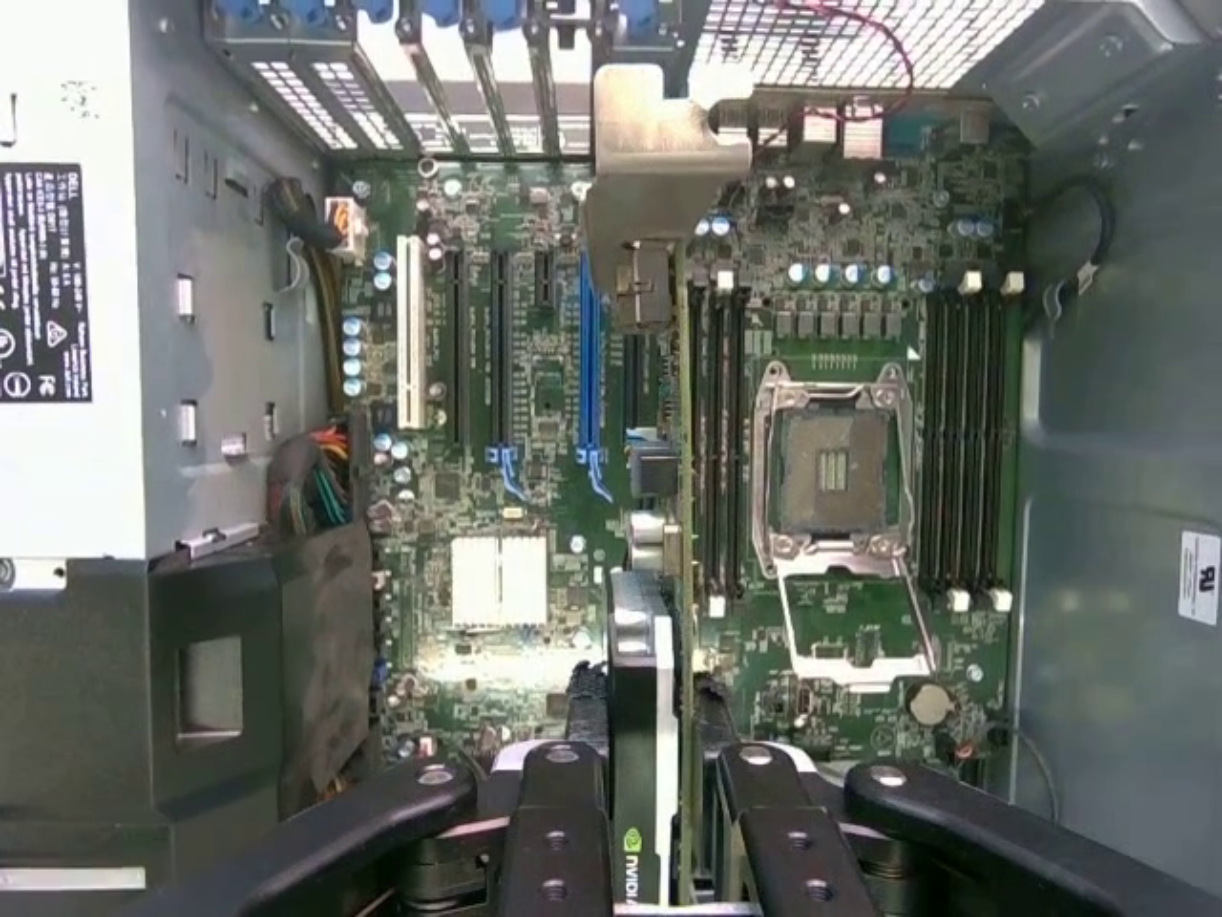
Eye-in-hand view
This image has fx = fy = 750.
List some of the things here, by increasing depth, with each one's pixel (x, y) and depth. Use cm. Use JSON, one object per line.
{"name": "black RAM slot", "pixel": [455, 272], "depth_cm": 34.4}
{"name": "black RAM slot", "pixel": [501, 302], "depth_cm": 34.7}
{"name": "black RAM slot", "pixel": [545, 276], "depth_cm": 34.7}
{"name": "blue PCIe slot", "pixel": [589, 432], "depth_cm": 35.2}
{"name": "black RAM slot", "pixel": [722, 342], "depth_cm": 35.2}
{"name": "black RAM slot", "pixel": [634, 344], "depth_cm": 35.2}
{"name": "black RAM slot", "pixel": [997, 337], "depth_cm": 35.4}
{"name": "black RAM slot", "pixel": [961, 362], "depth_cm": 35.5}
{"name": "green motherboard", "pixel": [501, 507], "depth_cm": 35.5}
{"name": "black RAM slot", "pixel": [940, 381], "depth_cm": 35.5}
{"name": "black RAM slot", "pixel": [711, 488], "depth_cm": 35.6}
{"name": "black RAM slot", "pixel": [930, 392], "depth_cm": 35.6}
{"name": "black RAM slot", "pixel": [732, 537], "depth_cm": 35.7}
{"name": "metal CPU socket", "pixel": [829, 476], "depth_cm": 35.7}
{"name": "black RAM slot", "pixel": [946, 501], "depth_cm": 35.8}

